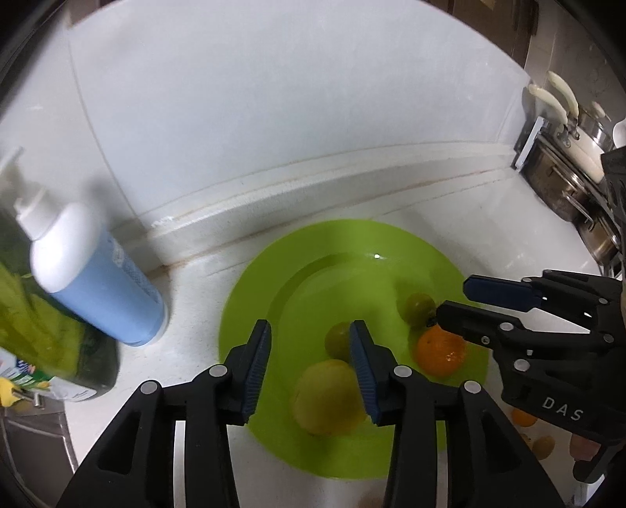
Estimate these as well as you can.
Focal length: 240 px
[INFO] farther object (pixel (274, 444) | pixel (276, 385)): pixel (276, 385)
[INFO] pixel (254, 454) camera depth: 13.0 centimeters
[INFO] pixel (341, 288) depth value: 20.3 centimeters
[INFO] pixel (119, 259) depth from viewpoint: 11.7 centimeters
[INFO] pixel (267, 223) depth estimate: 23.9 centimeters
[INFO] depth reading for pixel (323, 449): 12.2 centimeters
[INFO] pixel (274, 444) → pixel (119, 259) length: 15.4 centimeters
